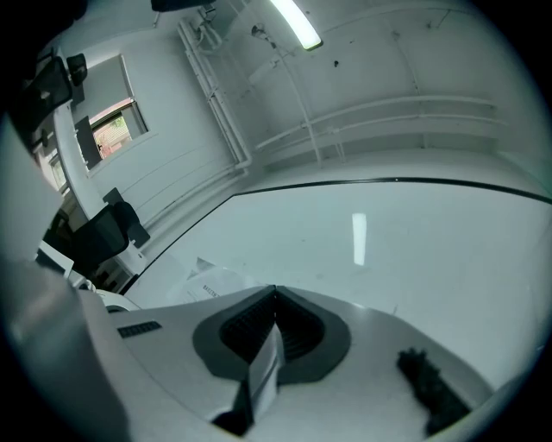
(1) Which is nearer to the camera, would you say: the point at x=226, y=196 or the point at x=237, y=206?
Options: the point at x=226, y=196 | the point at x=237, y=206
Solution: the point at x=237, y=206
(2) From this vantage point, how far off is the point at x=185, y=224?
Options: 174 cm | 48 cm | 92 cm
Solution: 174 cm
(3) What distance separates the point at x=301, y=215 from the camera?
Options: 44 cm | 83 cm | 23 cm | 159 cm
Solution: 23 cm
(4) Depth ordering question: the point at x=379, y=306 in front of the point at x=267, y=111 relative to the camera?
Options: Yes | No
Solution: Yes
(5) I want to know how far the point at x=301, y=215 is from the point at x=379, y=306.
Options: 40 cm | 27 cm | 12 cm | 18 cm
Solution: 18 cm
